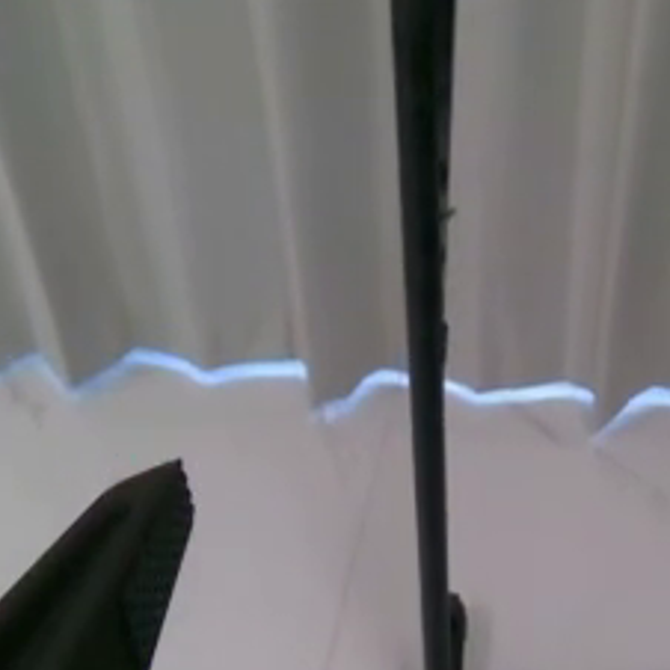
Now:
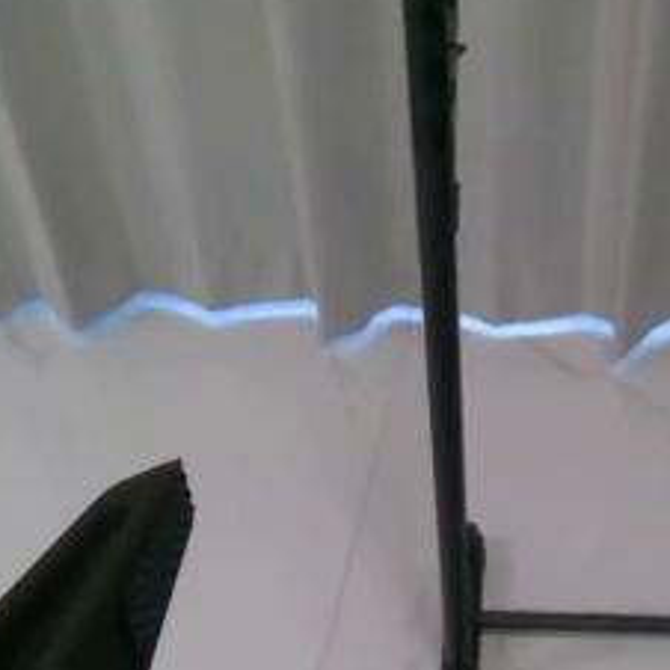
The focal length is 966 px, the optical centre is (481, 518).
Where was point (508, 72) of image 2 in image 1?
[497, 157]
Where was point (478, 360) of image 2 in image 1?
[463, 423]
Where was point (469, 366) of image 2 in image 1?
[453, 424]
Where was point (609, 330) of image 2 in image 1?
[589, 398]
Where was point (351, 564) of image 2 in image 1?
[339, 631]
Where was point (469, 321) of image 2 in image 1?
[454, 386]
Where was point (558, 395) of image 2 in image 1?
[540, 461]
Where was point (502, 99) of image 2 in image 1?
[490, 181]
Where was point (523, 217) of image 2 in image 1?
[508, 289]
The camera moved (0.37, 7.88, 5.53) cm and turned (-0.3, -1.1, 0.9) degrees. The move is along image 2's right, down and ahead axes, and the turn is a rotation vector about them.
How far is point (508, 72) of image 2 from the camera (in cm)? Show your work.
Match in image 1: (497, 157)
Lens distortion: small
Corrected for the turn = (497, 157) rotated by (0.3, 1.1, -0.9) degrees = (510, 151)
Parallax in y = 151 - 72 = 79 px
Pixels from centre = 151 - 518 = -367 px
Depth = (focal length * move down - pixels from centre * move ahead) / parallax = (966 * 7.88 - (-367) * 5.53) / 79 = (7612.08 - (-2029.51)) / 79 = 9641.59 / 79 = 122.0 cm
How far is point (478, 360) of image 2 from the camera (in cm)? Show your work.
Match in image 1: (463, 423)
Lens distortion: small
Corrected for the turn = (463, 423) rotated by (0.3, 1.1, -0.9) degrees = (480, 418)
Parallax in y = 418 - 360 = 58 px
Pixels from centre = 418 - 518 = -100 px
Depth = (focal length * move down - pixels from centre * move ahead) / parallax = (966 * 7.88 - (-100) * 5.53) / 58 = (7612.08 - (-553)) / 58 = 8165.08 / 58 = 140.8 cm
